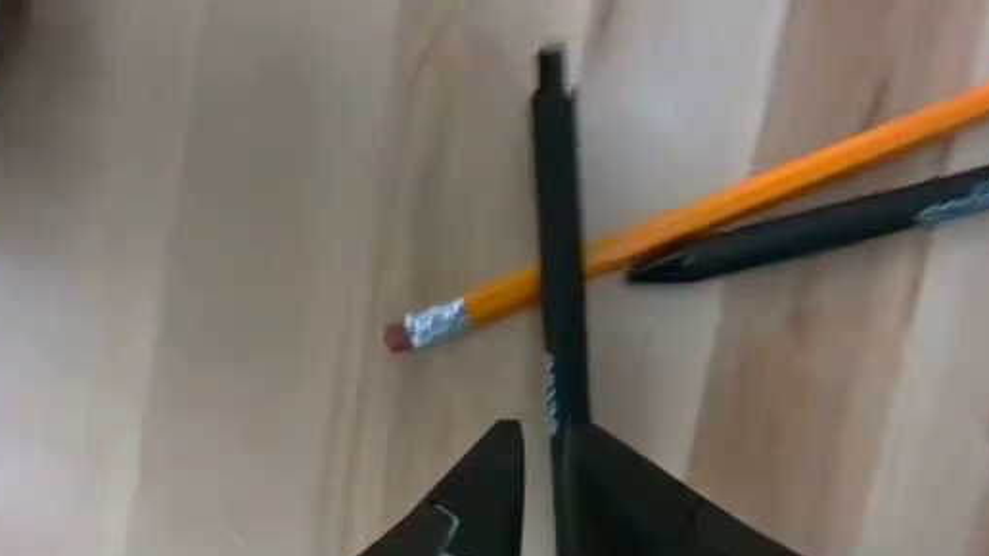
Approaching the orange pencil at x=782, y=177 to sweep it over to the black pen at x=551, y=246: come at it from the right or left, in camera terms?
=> Right
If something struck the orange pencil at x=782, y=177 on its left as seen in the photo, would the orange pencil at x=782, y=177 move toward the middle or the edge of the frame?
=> The edge
